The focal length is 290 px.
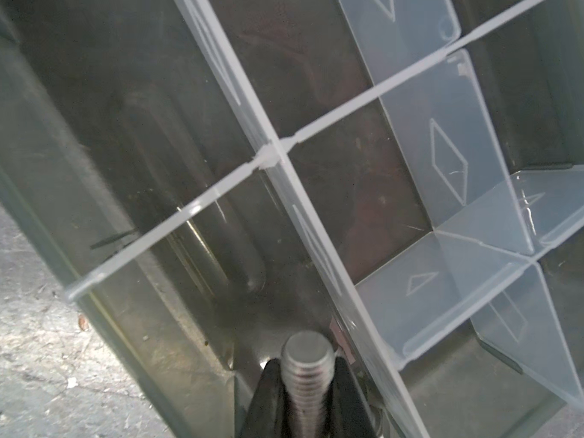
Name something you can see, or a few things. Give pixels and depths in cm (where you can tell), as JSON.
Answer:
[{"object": "dark organizer box", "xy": [37, 148]}, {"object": "silver screw", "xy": [306, 356], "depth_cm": 7.0}]

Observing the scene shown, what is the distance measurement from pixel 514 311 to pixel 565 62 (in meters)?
0.10

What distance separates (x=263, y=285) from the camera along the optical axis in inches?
5.33

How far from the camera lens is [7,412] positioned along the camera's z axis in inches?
4.90

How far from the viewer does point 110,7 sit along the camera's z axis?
0.11 m

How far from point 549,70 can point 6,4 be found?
0.21 m

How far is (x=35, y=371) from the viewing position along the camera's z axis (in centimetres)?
12.5

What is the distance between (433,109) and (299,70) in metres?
0.06

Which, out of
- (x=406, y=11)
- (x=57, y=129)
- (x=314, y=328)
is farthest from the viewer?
(x=314, y=328)

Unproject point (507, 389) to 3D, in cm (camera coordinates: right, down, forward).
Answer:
(10.5, 7.8, 13.5)

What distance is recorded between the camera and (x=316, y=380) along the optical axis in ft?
0.22

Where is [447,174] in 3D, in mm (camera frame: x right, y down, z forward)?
(65, -17, 116)

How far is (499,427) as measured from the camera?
125 millimetres

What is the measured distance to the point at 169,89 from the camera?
0.387 feet

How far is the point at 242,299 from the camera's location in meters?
0.13

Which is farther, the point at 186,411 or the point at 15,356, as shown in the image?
the point at 15,356

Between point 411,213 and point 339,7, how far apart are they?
0.319 feet

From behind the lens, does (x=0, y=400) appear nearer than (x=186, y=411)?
No
